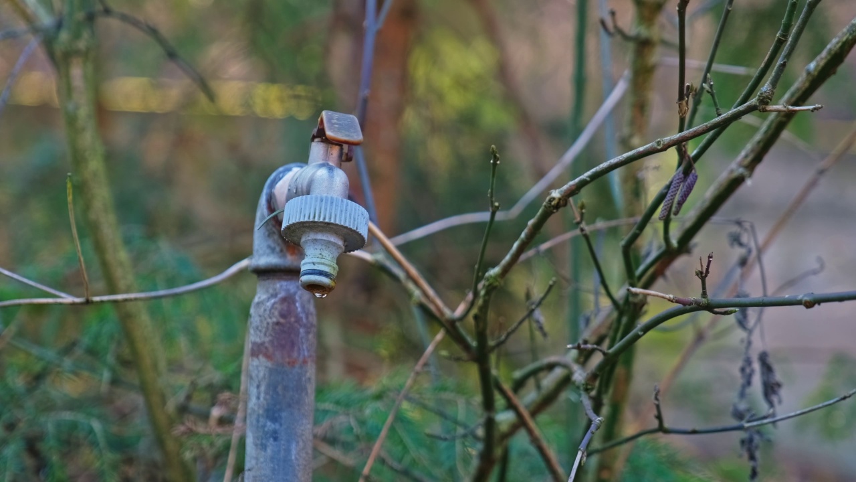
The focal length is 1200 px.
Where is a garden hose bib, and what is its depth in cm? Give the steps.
Location: (323, 203)
Opposite edges: (315, 296), (330, 110)
Span in the image = √((330 − 315)² + (296 − 110)²) = 187 px
True span ≈ 8.8 cm
Depth = focal length × true span / span in the image = 1200 × 8.8 / 187 = 56.5 cm
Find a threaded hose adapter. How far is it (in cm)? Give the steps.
Location: (324, 235)
Opposite edges: (315, 296), (329, 195)
Span in the image = √((329 − 315)² + (296 − 195)²) = 102 px
True span ≈ 4.7 cm
Depth = focal length × true span / span in the image = 1200 × 4.7 / 102 = 55.3 cm
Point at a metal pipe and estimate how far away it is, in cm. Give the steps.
Location: (280, 354)
Opposite edges: (277, 169), (283, 478)
Span in the image = √((283 − 277)² + (478 − 169)²) = 309 px
True span ≈ 16.7 cm
Depth = focal length × true span / span in the image = 1200 × 16.7 / 309 = 64.9 cm
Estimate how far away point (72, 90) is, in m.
0.90
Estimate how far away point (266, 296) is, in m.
0.65
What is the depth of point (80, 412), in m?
0.94
